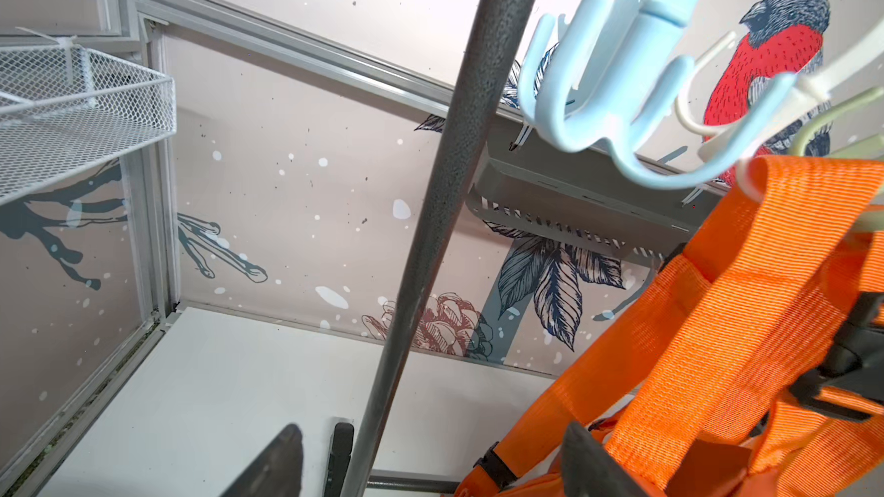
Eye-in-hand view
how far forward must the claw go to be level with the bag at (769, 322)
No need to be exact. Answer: Roughly 64 mm
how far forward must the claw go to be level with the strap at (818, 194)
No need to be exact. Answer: Roughly 71 mm
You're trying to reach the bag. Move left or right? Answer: Right
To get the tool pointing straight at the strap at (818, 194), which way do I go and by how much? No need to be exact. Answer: Right 162 mm and up 43 mm
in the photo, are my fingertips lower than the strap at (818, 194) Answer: Yes
